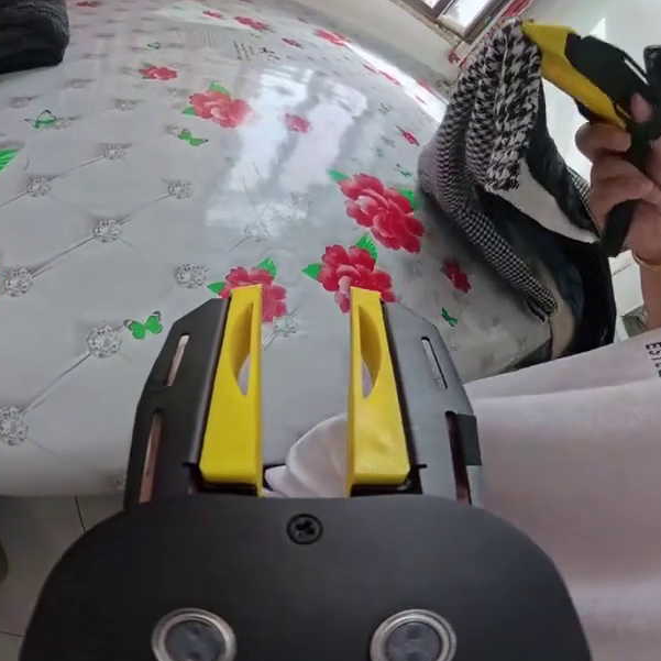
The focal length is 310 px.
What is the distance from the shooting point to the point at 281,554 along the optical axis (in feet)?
0.155

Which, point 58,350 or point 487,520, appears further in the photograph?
point 58,350

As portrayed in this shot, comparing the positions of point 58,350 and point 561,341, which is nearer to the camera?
point 58,350

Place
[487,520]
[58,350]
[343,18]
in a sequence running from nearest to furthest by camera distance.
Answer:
1. [487,520]
2. [58,350]
3. [343,18]

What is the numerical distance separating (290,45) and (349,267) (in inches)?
36.93

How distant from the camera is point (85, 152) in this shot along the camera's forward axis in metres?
0.273

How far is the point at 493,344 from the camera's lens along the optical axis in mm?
546

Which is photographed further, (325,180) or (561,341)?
(561,341)

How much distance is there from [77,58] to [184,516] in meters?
0.747

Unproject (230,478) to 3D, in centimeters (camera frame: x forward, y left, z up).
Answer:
(6.5, 2.2, -3.4)

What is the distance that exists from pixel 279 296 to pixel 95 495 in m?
0.278

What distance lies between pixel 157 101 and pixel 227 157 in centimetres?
18.0

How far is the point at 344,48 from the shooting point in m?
1.026

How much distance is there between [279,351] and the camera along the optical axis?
12.58 inches

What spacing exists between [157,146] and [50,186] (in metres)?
0.162

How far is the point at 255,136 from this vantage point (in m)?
0.451

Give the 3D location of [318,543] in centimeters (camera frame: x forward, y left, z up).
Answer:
(4.9, 0.2, -3.9)

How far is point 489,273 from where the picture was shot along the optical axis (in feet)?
2.138

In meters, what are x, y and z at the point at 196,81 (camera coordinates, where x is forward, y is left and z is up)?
(0.439, 0.260, 0.478)

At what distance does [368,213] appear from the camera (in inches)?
20.02

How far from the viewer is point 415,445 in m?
0.073

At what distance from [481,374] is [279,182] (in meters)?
0.461

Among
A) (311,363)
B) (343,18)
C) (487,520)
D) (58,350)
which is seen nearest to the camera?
(487,520)
